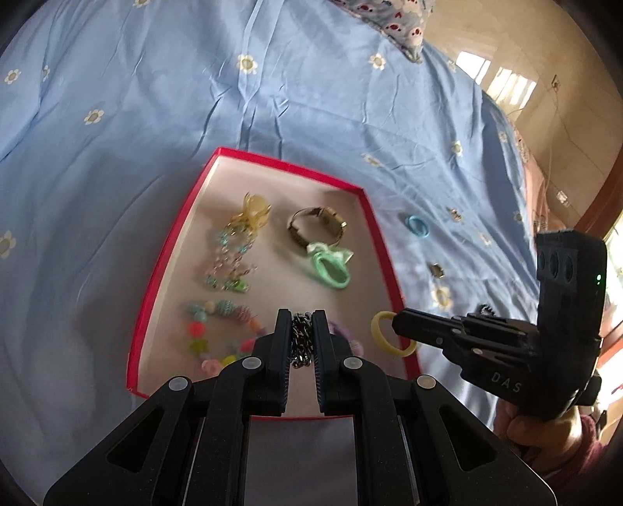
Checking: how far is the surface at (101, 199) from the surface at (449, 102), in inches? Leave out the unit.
32.2
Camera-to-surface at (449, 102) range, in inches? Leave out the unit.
19.3
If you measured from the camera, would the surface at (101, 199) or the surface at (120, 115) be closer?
surface at (101, 199)
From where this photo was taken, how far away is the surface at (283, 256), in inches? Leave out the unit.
9.2
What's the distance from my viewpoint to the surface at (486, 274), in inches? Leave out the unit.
13.6
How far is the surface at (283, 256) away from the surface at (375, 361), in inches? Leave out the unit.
5.2
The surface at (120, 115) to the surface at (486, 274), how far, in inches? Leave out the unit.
29.6
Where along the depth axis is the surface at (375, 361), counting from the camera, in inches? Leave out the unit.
7.4
